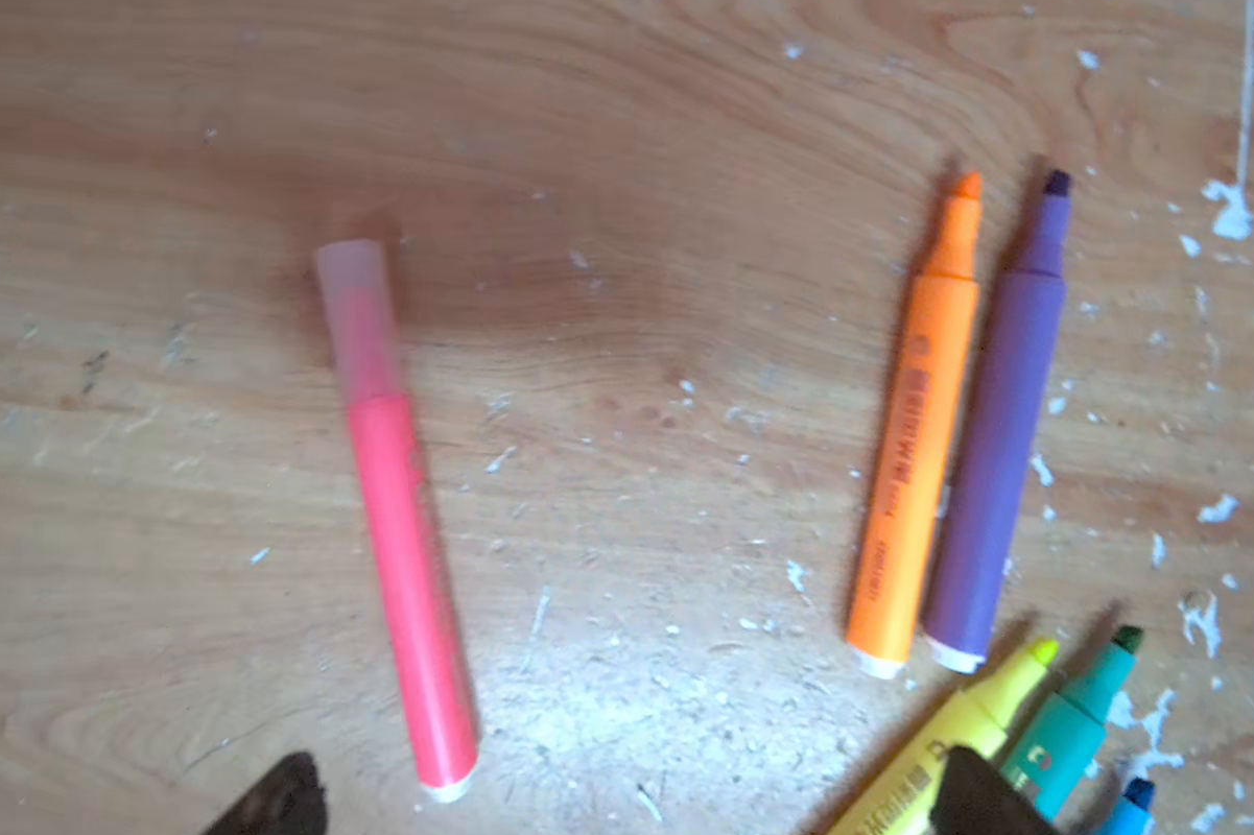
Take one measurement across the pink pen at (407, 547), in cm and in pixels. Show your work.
Actual size ≈ 13.4 cm
Edges: (345, 239), (457, 796)
Apparent size = √((457 − 345)² + (796 − 239)²) = 568 px
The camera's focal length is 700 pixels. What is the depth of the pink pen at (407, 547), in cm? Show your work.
Depth = focal length × actual size ÷ apparent size = 700 × 13.4 ÷ 568 = 16.5 cm
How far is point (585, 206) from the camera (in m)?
0.179
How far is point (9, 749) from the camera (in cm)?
18.2
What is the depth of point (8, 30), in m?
0.167
